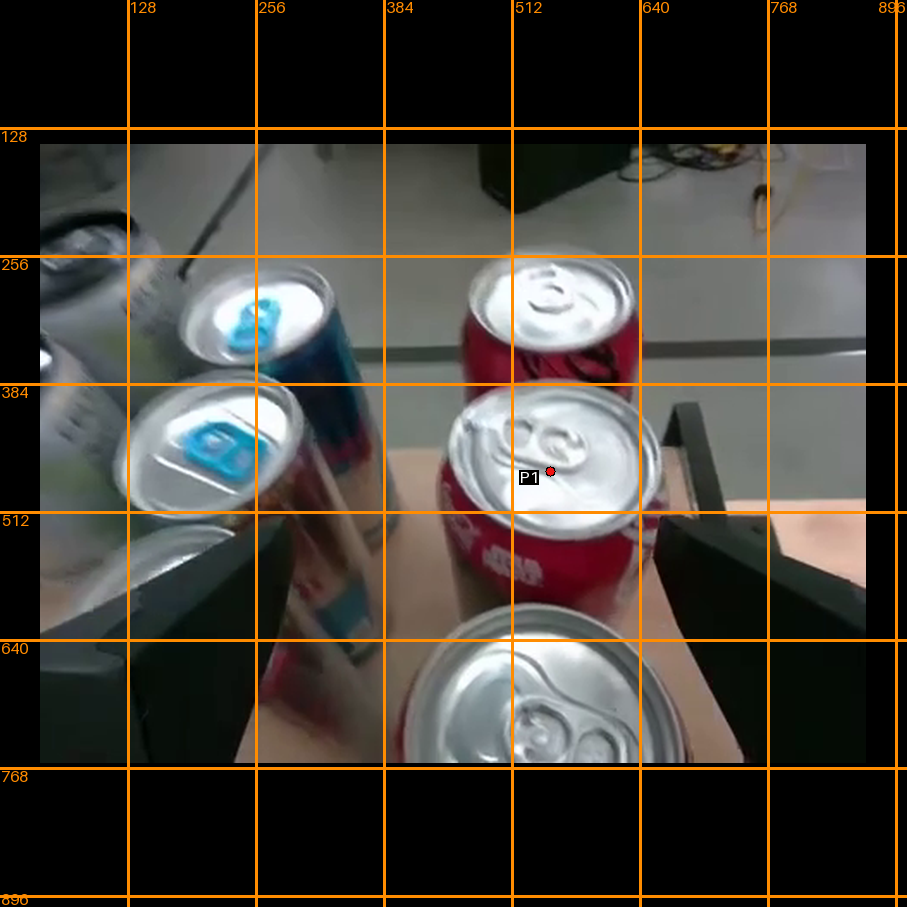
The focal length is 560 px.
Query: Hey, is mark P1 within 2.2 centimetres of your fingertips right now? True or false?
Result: false
